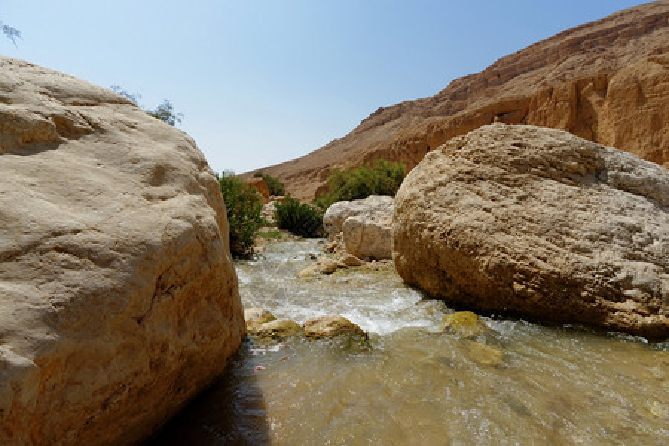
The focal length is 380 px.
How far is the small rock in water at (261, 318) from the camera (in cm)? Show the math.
Endpoints: (244, 317), (276, 317)
Real size: about 30.0 cm
Size in pixels = 276 - 244 = 32 px
Depth = focal length * real size / size in pixels = 380 * 30.0 / 32 = 356.2 cm
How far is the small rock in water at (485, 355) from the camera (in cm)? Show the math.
Endpoints: (467, 349), (504, 359)
Real size: about 28.7 cm
Size in pixels = sqrt((504 - 467)^2 + (359 - 349)^2) = 38 px
Depth = focal length * real size / size in pixels = 380 * 28.7 / 38 = 287.0 cm
